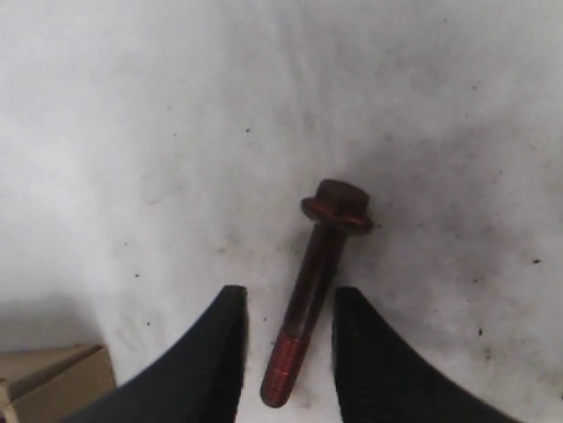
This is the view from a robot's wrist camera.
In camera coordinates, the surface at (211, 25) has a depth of 13.9 centimetres.
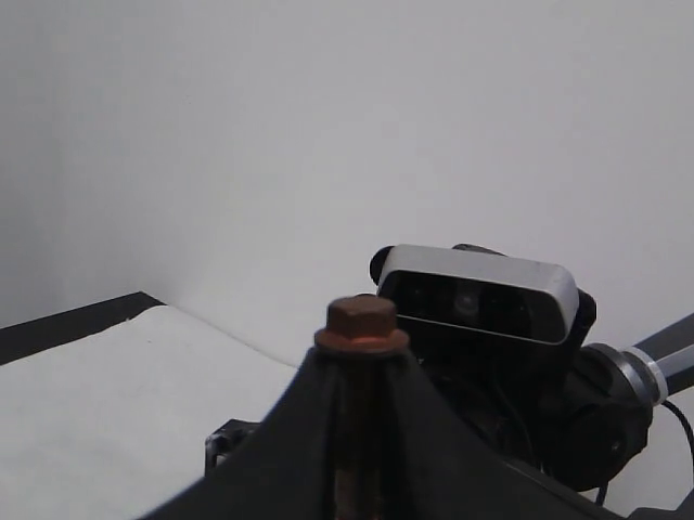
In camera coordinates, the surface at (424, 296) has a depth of 20.8 centimetres.
